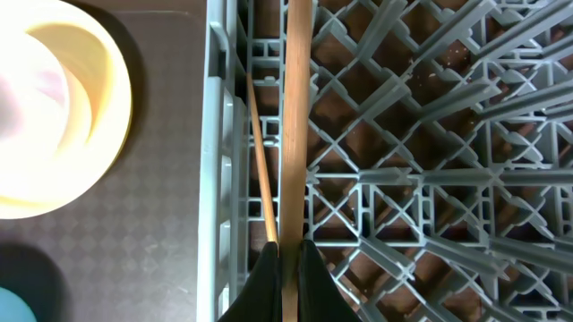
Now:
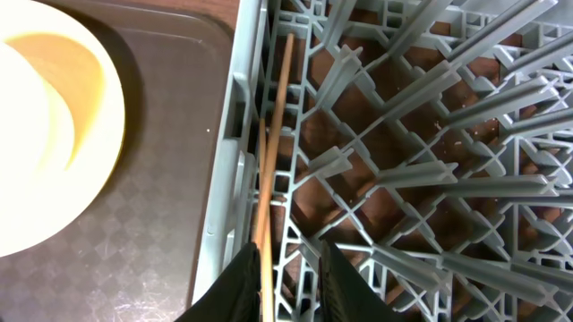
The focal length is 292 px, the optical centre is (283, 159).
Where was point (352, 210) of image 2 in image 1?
[336, 141]
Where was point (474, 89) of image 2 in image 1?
[441, 22]
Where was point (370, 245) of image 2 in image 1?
[356, 172]
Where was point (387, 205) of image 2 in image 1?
[370, 138]
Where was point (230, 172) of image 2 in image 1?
[217, 103]
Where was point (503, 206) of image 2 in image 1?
[476, 125]
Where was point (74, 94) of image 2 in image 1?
[86, 74]
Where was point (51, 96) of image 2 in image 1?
[67, 73]
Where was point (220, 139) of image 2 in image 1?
[205, 77]
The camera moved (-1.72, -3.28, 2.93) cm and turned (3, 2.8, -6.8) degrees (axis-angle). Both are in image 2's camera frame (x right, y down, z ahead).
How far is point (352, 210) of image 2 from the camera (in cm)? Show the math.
In image 1: (336, 141)
Lens distortion: small
Corrected for the turn = (336, 141) rotated by (-3, -2.8, 6.8) degrees = (322, 162)
Disparity in y = 162 − 210 = -48 px
Pixels from centre = 162 − 159 = 3 px
Depth = (focal length × move down − pixels from centre × move ahead) / disparity = (292 × (-3.28) − 3 × 2.93) / (-48) = (-957.76 − 8.79) / (-48) = -966.55 / (-48) = 20.1 cm
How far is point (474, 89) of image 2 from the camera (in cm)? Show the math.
In image 1: (441, 22)
Lens distortion: small
Corrected for the turn = (441, 22) rotated by (-3, -2.8, 6.8) degrees = (433, 61)
Disparity in x = 433 − 474 = -41 px
Pixels from centre = 433 − 283 = 150 px
Depth = (focal length × move right − pixels from centre × move ahead) / disparity = (292 × (-1.72) − 150 × 2.93) / (-41) = (-502.24 − 439.5) / (-41) = -941.74 / (-41) = 23.0 cm
